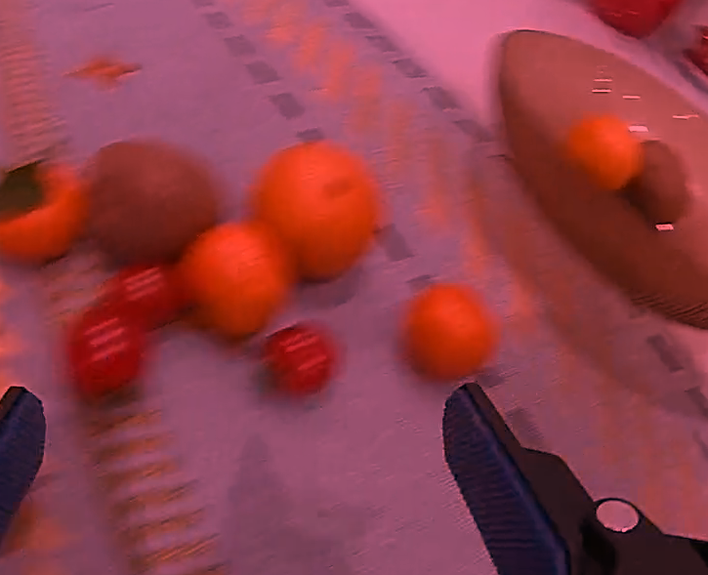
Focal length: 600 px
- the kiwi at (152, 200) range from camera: 8.7 inches.
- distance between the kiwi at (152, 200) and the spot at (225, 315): 2.1 inches.
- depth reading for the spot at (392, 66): 17.7 inches.
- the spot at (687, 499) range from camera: 10.3 inches.
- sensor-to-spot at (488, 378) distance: 10.8 inches.
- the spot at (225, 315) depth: 8.9 inches.
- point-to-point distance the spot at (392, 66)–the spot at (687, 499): 14.3 inches.
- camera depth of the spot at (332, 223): 9.7 inches.
